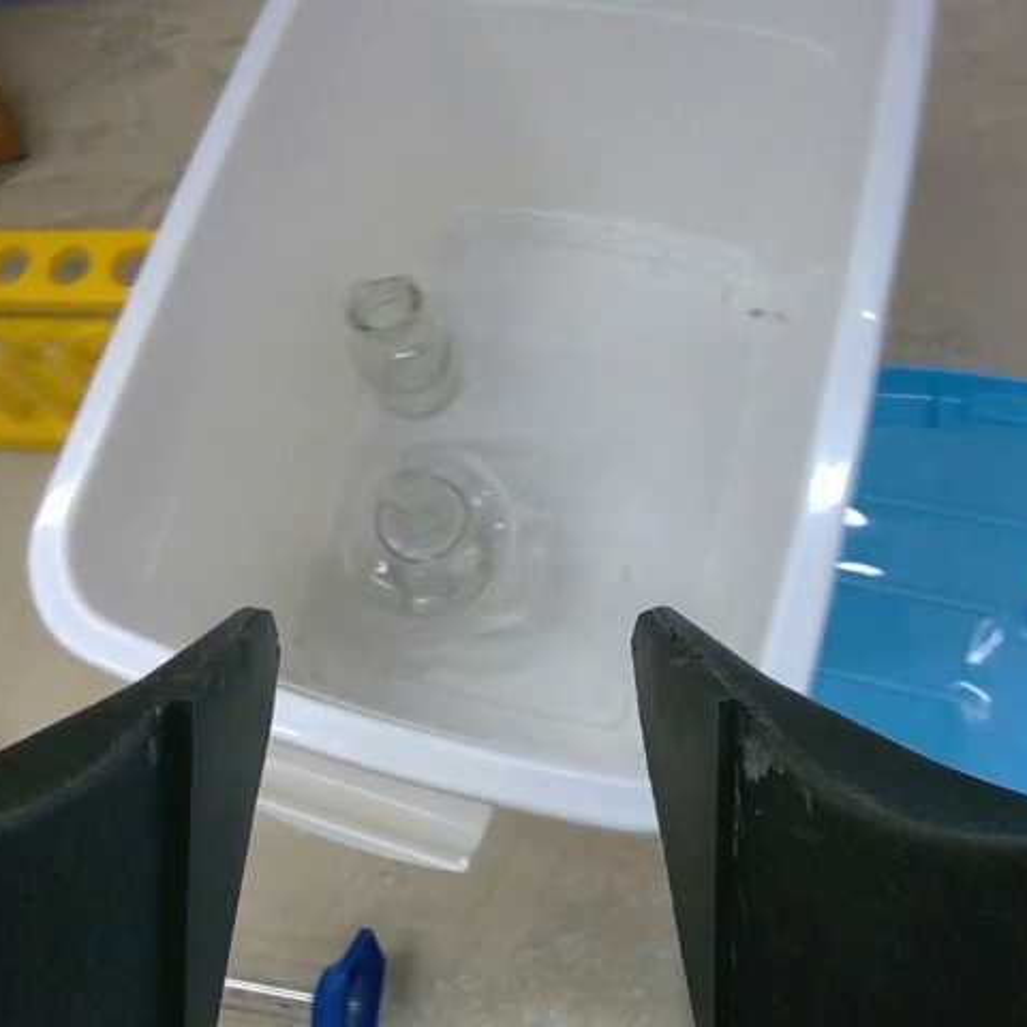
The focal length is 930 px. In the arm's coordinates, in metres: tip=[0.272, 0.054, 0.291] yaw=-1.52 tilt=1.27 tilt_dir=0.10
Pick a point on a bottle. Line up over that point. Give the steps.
Bottle: at (405, 364)
Going straight down, the gripper lands at: (557, 787)
Offset right in the image ~ -0.060 m
Offset up in the image ~ 0.182 m
Image right, in the arm's axes = (cos(yaw), sin(yaw)) = (cos(-1.52), sin(-1.52)) = (0.051, -0.999)
Image up, in the arm's axes = (-sin(yaw), cos(yaw)) = (0.999, 0.051)
Move = offset right * image right + offset up * image up = -0.060 * (0.051, -0.999) + 0.182 * (0.999, 0.051) = (0.179, 0.069) m
Goal = tip + move = (0.272, 0.054) + (0.179, 0.069) = (0.451, 0.123) m
Length of the move = sqrt(0.179**2 + 0.069**2) = 0.192 m
Lined up to begin with (within 0.02 m)? 0.192 >= 0.02, so no
